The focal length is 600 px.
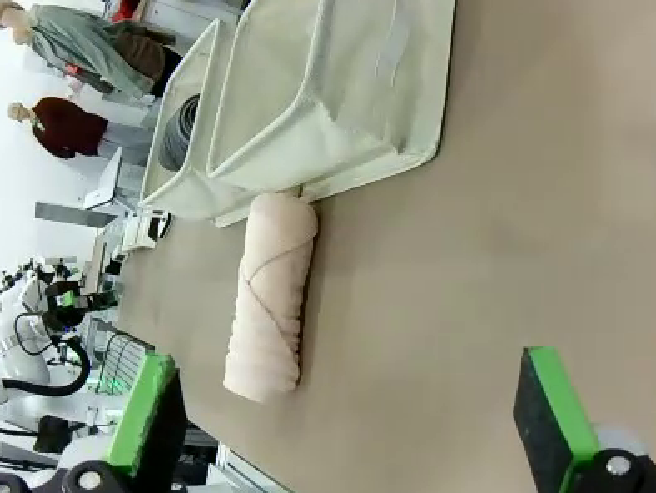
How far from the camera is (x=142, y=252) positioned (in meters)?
2.654

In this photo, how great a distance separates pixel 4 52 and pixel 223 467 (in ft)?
16.015

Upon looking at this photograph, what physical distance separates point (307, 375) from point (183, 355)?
47.0 cm

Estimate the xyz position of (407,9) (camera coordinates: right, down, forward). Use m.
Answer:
(0.068, -0.207, 0.497)

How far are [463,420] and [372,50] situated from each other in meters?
0.293

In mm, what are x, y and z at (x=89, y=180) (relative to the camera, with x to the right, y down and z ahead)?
(-2110, -558, 5036)

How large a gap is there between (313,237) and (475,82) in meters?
0.259

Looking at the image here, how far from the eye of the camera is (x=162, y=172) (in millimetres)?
949

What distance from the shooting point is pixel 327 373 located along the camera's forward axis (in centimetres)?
58.3

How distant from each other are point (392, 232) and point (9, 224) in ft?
15.929

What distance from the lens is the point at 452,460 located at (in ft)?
1.332

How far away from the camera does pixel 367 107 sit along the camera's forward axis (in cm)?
46.7

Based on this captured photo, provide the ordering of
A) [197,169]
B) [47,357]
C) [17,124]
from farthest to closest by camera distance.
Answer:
[17,124] > [47,357] > [197,169]

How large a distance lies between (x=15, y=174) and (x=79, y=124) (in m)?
0.696

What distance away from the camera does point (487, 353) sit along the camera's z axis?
1.314 feet

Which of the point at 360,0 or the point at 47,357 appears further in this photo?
the point at 47,357

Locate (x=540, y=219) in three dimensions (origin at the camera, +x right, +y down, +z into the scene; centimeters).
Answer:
(13.9, -1.7, 38.1)

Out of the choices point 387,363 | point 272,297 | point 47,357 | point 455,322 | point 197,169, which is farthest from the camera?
point 47,357

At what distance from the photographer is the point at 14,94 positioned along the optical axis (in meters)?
4.672

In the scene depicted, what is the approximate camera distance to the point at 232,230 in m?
0.930

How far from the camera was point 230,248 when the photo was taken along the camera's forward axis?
2.989 feet

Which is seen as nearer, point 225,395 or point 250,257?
point 250,257
